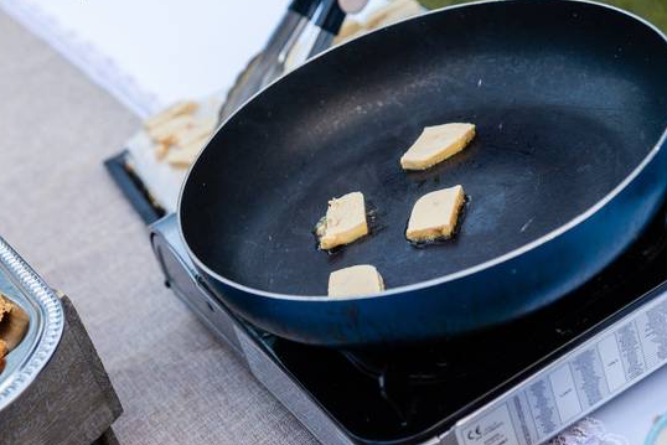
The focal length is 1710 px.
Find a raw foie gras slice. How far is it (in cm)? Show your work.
Pixel: (438, 145)
Edge pixels: (402, 164), (475, 125)
Size in the image = √((475 − 402)² + (164 − 125)²) = 83 px
Physical size ≈ 5.2 cm
Depth = focal length × physical size ÷ size in the image = 1710 × 5.2 ÷ 83 = 107.1 cm
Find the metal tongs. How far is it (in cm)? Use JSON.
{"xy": [294, 25], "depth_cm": 122.5}
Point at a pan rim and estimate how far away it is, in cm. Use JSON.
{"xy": [495, 259], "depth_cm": 89.9}
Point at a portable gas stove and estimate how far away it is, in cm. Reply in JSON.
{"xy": [505, 367], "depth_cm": 95.4}
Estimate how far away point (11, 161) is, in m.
1.436
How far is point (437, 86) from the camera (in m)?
1.156
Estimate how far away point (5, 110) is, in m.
1.512
